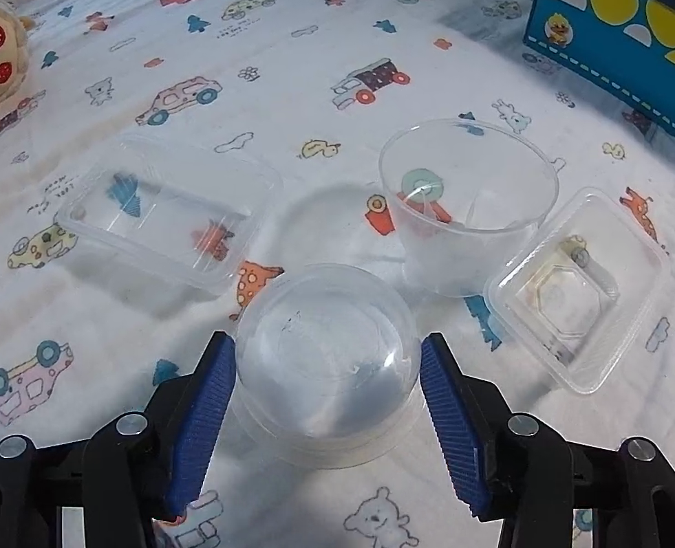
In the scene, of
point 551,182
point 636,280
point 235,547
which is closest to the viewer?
point 235,547

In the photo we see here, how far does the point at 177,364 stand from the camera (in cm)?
15.4

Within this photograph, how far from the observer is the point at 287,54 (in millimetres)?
245

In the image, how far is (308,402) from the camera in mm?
134

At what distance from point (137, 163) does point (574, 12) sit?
0.966ft

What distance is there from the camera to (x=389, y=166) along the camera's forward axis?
0.203m

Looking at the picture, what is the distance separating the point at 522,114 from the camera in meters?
0.227

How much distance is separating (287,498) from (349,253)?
0.101m

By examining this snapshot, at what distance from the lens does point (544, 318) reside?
16.7 cm

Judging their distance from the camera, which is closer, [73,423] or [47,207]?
[73,423]

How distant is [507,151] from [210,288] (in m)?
0.167

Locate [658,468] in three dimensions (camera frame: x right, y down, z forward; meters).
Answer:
(0.062, 0.039, 0.058)

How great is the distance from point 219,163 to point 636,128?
27.1cm

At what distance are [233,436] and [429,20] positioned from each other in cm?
30.0

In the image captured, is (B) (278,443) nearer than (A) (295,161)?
Yes

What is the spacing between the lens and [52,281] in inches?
6.52

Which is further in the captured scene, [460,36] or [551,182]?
[460,36]

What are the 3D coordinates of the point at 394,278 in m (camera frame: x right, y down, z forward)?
(0.024, 0.002, 0.175)

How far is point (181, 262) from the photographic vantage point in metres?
0.174

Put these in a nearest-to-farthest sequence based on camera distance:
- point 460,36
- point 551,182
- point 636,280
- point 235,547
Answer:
point 235,547, point 636,280, point 551,182, point 460,36

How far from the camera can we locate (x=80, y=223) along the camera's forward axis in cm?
18.1

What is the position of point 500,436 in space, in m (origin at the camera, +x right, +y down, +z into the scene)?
(0.033, 0.033, 0.077)

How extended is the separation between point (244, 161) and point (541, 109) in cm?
18.3
